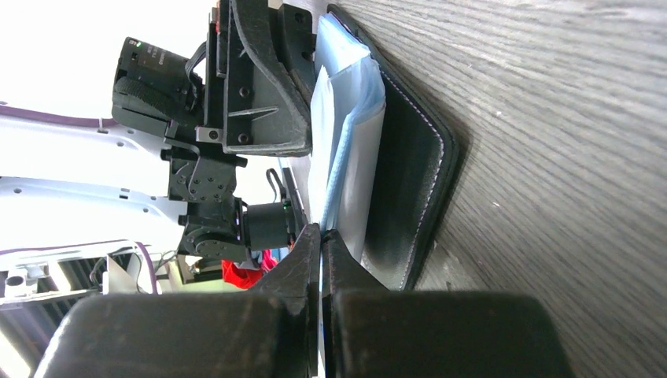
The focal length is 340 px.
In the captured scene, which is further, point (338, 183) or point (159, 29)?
point (159, 29)

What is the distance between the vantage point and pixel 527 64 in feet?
0.245

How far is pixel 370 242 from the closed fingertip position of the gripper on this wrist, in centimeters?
3.8

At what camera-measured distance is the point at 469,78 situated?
0.095 meters

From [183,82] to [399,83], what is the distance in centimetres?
21.2

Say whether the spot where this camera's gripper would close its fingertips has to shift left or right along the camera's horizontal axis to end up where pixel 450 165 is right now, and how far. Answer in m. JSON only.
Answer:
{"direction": "right", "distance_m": 0.040}

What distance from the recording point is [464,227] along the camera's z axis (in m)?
0.103

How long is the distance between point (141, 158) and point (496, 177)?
0.310 m

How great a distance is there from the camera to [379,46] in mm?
153

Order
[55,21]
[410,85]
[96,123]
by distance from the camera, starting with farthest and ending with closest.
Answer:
[55,21], [96,123], [410,85]

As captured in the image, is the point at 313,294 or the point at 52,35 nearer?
the point at 313,294

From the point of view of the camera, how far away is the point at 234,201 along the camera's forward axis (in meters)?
0.448

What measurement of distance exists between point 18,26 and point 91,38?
92mm

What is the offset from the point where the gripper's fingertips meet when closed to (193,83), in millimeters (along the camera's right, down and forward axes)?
(-109, -108, 130)

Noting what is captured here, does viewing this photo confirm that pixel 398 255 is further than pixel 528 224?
Yes

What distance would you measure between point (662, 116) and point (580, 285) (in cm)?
3.4

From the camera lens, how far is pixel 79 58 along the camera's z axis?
0.549 metres

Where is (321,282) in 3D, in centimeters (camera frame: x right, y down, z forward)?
(-0.2, 2.3, 8.9)

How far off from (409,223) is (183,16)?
582 mm

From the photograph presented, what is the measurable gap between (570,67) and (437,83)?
0.048 m

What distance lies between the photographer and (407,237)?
0.134 meters

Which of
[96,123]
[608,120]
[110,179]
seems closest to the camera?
[608,120]

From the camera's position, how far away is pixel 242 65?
21.1cm

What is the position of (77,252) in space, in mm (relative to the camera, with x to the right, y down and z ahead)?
(-503, 118, 672)

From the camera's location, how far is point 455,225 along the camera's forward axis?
0.108 meters

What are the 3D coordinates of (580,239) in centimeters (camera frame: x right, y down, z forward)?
(4.9, 0.9, 6.6)

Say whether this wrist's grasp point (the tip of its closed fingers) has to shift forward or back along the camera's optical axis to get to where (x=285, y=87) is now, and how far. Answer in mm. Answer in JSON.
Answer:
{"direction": "forward", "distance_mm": 28}
